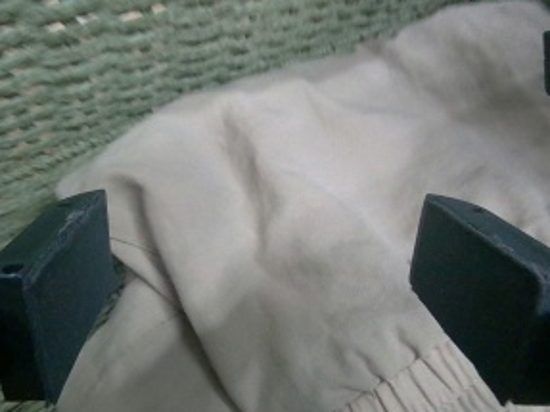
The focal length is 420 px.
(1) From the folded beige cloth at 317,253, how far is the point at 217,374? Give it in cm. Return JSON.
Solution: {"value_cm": 5.1}
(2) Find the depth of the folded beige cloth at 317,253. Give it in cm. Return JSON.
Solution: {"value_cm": 14.3}
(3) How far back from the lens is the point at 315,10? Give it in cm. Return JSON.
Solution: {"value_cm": 21.2}
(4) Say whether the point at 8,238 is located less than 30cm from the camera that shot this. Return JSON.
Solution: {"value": true}
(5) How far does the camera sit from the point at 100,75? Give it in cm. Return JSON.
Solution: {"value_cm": 15.6}
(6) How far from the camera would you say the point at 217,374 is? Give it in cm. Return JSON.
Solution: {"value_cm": 12.0}
